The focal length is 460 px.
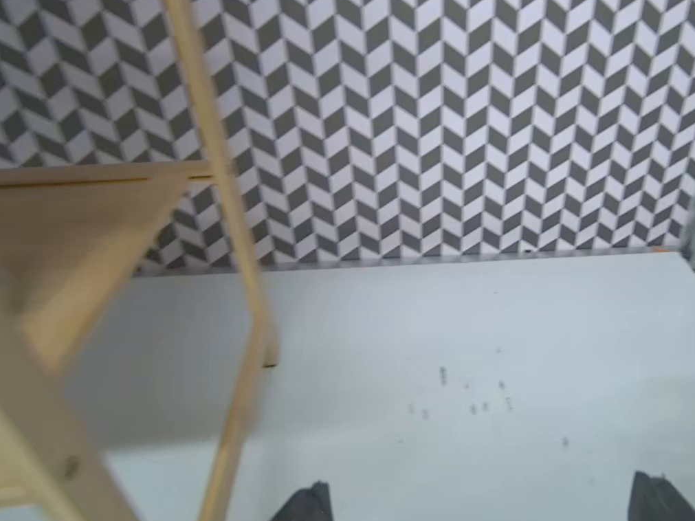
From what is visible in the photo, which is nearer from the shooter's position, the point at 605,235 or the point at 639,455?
the point at 639,455

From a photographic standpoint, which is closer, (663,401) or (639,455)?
(639,455)

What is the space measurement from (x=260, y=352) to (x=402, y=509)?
15.6 cm

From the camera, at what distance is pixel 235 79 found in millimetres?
485

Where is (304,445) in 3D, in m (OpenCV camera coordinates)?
(-0.027, 0.131, 0.373)

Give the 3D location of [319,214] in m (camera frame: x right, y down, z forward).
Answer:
(-0.026, -0.051, 0.562)

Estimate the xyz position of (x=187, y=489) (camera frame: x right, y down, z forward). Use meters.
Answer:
(-0.104, 0.147, 0.360)

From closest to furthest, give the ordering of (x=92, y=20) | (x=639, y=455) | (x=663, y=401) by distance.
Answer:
(x=639, y=455) < (x=663, y=401) < (x=92, y=20)

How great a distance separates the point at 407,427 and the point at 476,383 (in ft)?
0.235

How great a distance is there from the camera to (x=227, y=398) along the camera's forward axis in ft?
1.376

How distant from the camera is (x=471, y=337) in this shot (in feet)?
1.437

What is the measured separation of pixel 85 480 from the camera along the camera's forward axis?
18.1 centimetres

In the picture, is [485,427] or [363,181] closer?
[485,427]

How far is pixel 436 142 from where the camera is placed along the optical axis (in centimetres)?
50.1

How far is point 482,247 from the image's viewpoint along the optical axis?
1.868 feet

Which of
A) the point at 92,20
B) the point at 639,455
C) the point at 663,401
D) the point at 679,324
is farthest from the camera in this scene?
the point at 92,20

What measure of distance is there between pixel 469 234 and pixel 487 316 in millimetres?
134

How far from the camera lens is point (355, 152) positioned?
1.695ft

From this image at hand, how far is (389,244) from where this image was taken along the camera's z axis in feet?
1.896

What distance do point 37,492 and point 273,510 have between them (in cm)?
19.9

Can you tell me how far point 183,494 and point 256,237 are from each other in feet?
0.936

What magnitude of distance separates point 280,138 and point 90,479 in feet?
1.260

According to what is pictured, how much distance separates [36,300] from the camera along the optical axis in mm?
249
